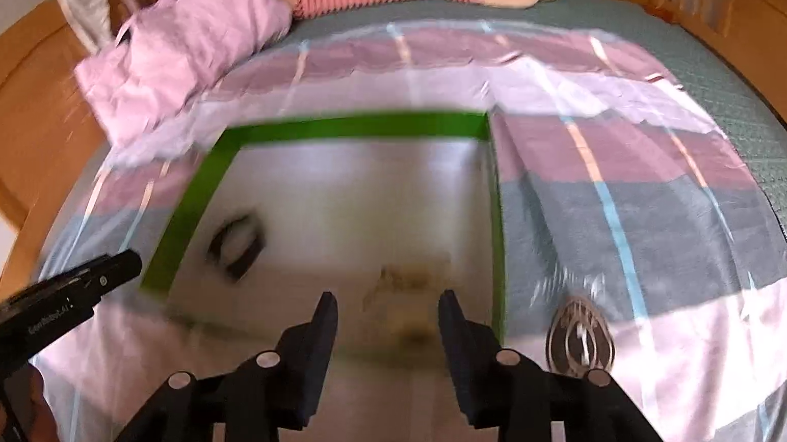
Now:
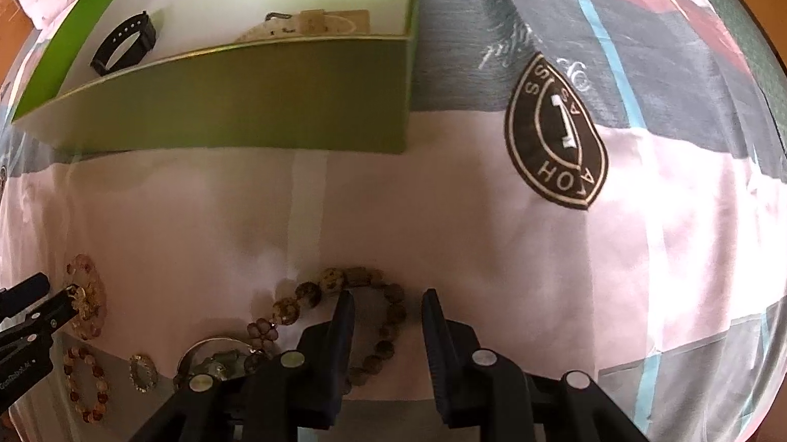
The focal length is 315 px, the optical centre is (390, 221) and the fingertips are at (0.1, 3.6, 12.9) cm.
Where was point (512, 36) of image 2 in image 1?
[553, 276]
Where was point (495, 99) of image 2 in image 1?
[540, 328]
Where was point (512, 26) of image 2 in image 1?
[554, 268]
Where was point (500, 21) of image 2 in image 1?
[545, 261]
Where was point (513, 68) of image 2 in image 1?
[553, 304]
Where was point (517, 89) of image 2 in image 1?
[555, 322]
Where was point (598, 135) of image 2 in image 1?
[609, 336]
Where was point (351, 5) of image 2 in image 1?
[437, 245]
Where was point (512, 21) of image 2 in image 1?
[553, 263]
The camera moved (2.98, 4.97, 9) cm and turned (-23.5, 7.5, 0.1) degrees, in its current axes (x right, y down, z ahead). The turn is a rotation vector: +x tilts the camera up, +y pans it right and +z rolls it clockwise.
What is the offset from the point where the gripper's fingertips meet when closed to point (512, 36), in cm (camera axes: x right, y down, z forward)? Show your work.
Match in image 1: (553, 276)
Lens distortion: too large to triangulate
Depth ≈ 13.9 cm
Right of the camera ≈ 6.6 cm
Down from the camera ≈ -10.0 cm
Offset = (right, down, depth) - fingertips = (6.6, -10.0, 13.9) - (0.1, 3.6, 12.9) = (6.5, -13.6, 1.0) cm
Would closing now pinch that exact spot? no
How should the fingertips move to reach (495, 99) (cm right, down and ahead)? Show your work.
Match in image 1: (540, 328)
Lens distortion: too large to triangulate
Depth ≈ 14.3 cm
Right of the camera ≈ 5.3 cm
Down from the camera ≈ -6.1 cm
Offset = (right, down, depth) - fingertips = (5.3, -6.1, 14.3) - (0.1, 3.6, 12.9) = (5.2, -9.7, 1.4) cm
Would closing now pinch that exact spot? no
